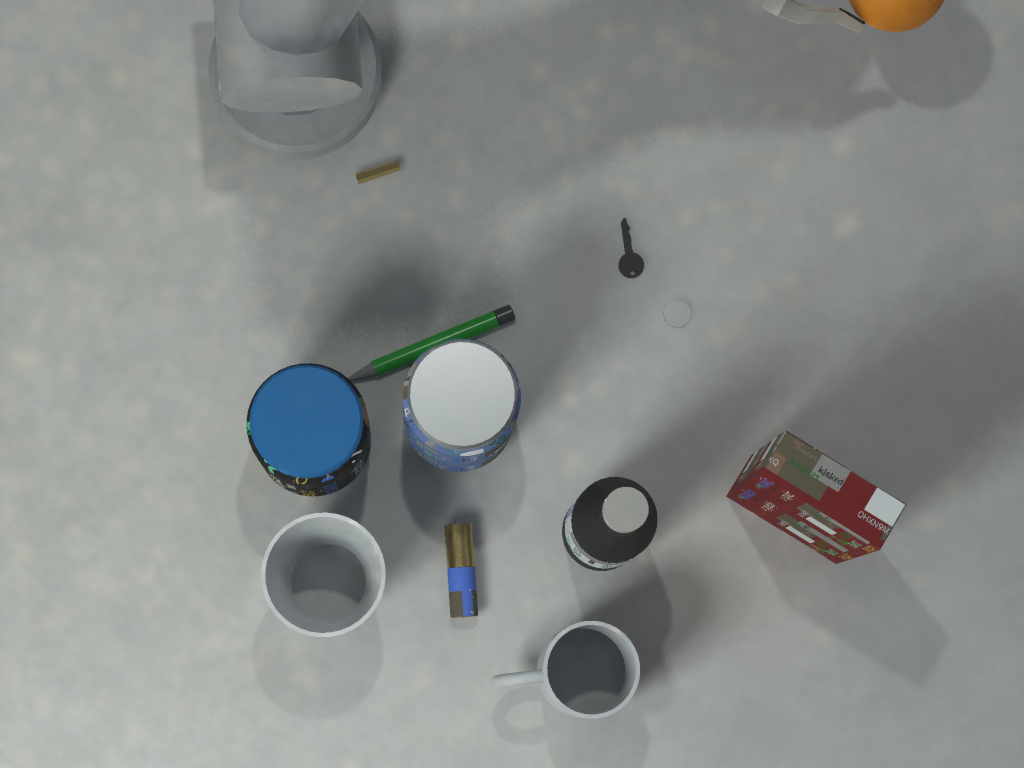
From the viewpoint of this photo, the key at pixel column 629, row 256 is 1.93 metres away.
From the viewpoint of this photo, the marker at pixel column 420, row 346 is 1.91 metres away.
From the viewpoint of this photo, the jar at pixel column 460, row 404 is 1.76 metres away.
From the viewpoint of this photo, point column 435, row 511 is 1.90 metres away.
